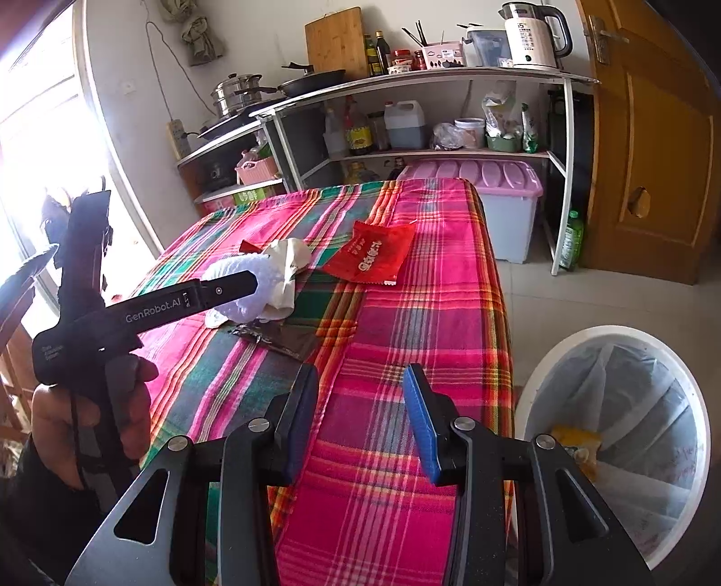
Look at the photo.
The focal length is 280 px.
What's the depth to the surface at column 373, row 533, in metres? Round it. 0.10m
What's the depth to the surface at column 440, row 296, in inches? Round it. 9in
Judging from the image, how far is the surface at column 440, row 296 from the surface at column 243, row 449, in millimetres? 187mm
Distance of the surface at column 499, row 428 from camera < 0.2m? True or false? true
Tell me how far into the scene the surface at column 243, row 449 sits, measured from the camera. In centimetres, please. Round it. 6cm
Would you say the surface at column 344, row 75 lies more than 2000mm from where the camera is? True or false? false
